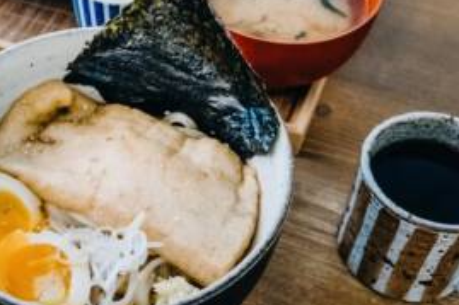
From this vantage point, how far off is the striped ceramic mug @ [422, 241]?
56.2 centimeters.
